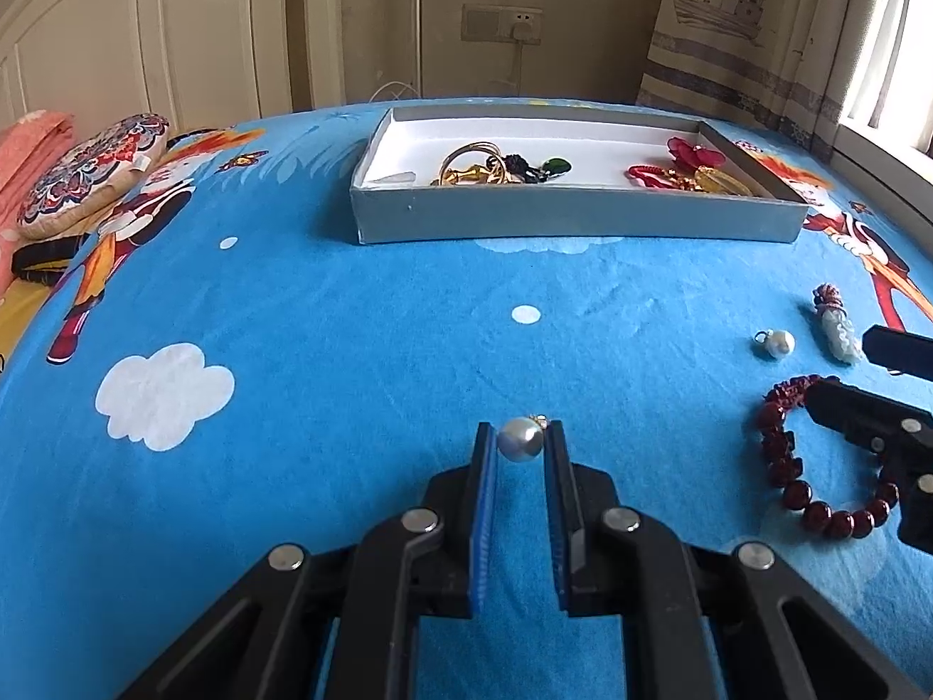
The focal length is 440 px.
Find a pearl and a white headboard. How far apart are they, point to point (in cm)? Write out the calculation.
Pearl: at (520, 437), depth ≈ 11.7 cm
White headboard: at (216, 13), depth ≈ 58.7 cm
Gap in the image plane ≈ 97.5 cm
Depth gap = 58.7 - 11.7 = 47.0 cm
Straight-line distance = √(gap in the image plane² + depth gap²) = √(97.5² + 47.0²) = 108.2 cm
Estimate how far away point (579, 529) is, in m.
0.074
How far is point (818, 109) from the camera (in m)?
0.446
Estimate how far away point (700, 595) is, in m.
0.061
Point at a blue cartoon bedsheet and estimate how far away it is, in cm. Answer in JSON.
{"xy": [232, 379], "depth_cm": 15.7}
